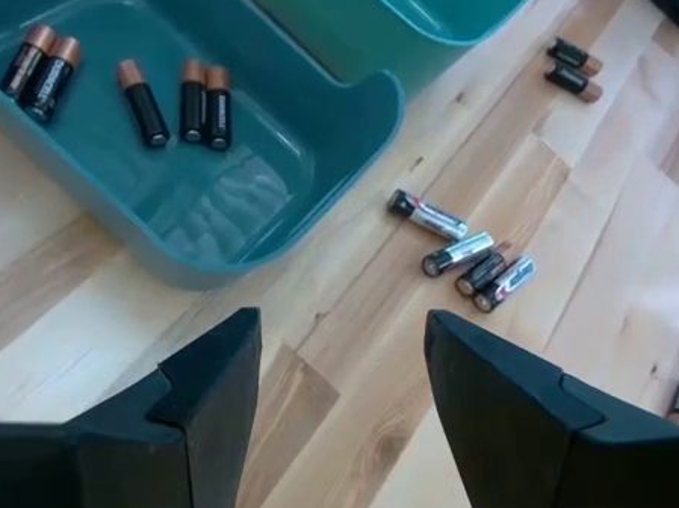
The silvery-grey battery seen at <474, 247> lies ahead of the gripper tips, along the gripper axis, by 18.5 centimetres.
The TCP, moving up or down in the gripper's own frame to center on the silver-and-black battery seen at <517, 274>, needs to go 6.2 centimetres down.
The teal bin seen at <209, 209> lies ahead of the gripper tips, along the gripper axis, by 15.7 centimetres.
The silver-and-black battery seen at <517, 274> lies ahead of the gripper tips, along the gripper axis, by 18.3 centimetres.
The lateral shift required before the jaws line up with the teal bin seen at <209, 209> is 6.0 centimetres to the left.
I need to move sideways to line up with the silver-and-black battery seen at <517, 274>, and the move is 12.3 centimetres to the right.
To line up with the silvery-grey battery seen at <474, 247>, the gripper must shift right.
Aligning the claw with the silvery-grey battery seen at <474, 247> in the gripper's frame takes 9.4 centimetres to the right and 4.5 centimetres down.
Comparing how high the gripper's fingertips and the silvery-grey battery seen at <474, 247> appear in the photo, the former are lower.
